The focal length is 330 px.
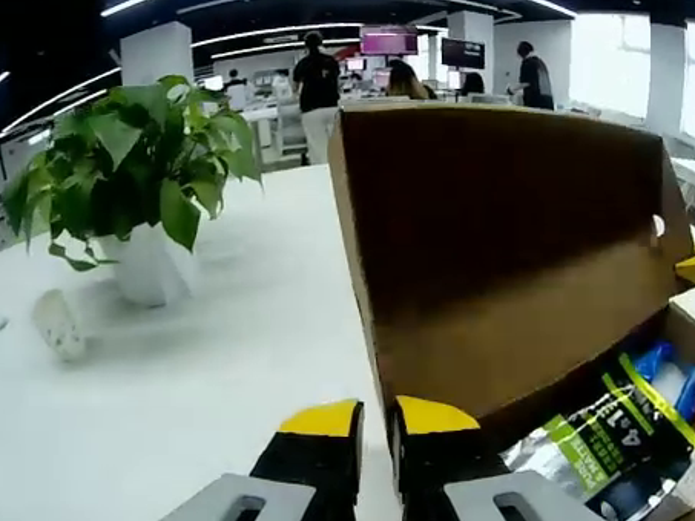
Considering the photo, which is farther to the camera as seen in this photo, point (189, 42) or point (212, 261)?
point (189, 42)

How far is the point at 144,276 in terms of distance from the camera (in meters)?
0.374

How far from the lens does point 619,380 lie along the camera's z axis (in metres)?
0.168

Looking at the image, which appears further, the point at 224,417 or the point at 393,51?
the point at 393,51

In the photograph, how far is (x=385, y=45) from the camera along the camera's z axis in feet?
9.022

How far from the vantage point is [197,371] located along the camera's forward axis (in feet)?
1.008

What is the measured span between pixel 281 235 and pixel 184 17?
5669 millimetres

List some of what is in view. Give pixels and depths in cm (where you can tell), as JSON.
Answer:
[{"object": "potted plant", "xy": [131, 190], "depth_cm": 28.6}, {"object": "table", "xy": [108, 412]}]

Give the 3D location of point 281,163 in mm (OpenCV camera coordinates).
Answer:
(-657, -945, 3038)

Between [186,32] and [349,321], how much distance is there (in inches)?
240.15

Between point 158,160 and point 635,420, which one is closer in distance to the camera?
point 635,420

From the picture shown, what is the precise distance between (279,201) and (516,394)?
629 millimetres

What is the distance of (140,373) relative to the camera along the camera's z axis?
30.2 centimetres

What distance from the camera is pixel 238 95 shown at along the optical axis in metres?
4.680

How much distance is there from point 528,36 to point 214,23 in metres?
5.935

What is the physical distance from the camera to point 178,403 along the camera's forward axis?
0.270 metres

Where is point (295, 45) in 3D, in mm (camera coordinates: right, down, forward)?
(-1164, -4332, 5478)

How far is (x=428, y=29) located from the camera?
5.496m
